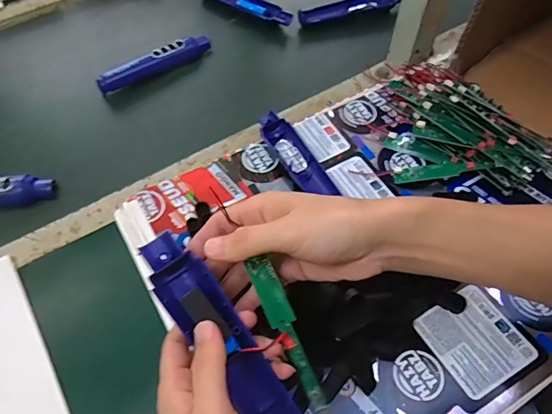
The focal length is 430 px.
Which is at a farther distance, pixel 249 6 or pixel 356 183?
pixel 249 6

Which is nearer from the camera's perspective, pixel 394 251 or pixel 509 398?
pixel 394 251

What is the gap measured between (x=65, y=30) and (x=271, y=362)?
25.88 inches

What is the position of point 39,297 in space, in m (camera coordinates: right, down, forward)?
(-0.241, 0.092, 0.439)

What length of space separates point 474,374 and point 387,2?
22.35 inches

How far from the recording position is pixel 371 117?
0.555 m

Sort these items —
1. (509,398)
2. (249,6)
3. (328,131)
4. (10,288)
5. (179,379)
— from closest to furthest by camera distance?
(179,379)
(509,398)
(10,288)
(328,131)
(249,6)

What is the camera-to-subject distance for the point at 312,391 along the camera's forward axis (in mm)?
316

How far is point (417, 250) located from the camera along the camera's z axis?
0.998ft

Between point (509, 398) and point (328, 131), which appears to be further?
point (328, 131)

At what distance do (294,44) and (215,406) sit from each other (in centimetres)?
58.1

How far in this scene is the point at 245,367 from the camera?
309mm

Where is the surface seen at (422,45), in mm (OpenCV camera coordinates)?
(191, -212, 575)

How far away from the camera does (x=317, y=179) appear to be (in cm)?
49.7

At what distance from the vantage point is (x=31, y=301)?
17.19 inches

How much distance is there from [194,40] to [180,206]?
0.950 feet

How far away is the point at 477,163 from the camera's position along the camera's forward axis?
486 mm

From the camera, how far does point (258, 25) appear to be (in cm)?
68.4

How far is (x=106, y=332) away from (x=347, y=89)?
423mm

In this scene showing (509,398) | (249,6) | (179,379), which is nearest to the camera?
(179,379)

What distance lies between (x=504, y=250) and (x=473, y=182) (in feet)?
0.682

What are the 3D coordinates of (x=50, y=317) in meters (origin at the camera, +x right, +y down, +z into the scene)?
(-0.224, 0.110, 0.428)

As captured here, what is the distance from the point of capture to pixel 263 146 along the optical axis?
1.733 feet
